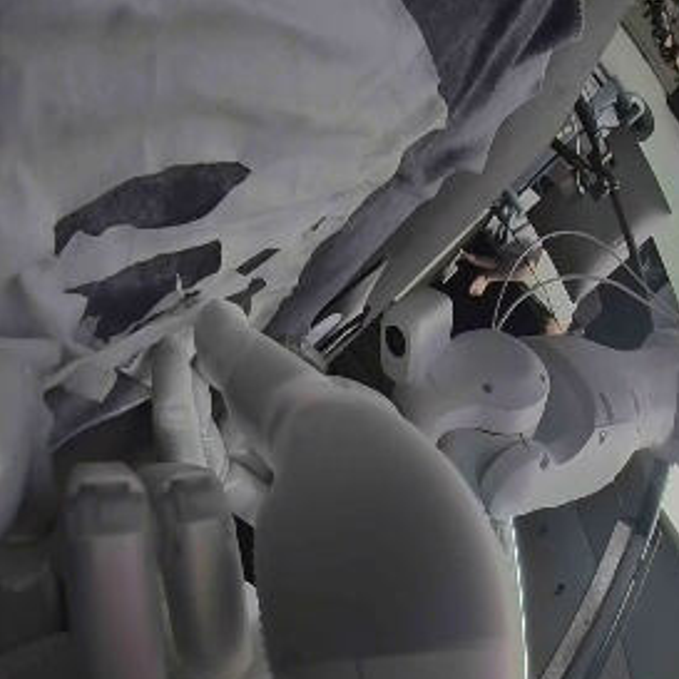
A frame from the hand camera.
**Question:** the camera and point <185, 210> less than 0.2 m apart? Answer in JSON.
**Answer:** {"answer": true}

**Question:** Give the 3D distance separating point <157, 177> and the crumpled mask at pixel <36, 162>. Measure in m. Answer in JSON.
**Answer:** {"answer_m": 0.031}

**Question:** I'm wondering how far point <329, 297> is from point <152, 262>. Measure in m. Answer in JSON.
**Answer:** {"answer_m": 0.210}

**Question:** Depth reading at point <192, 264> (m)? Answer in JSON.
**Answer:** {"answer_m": 0.107}

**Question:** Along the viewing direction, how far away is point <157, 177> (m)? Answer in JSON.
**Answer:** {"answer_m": 0.070}

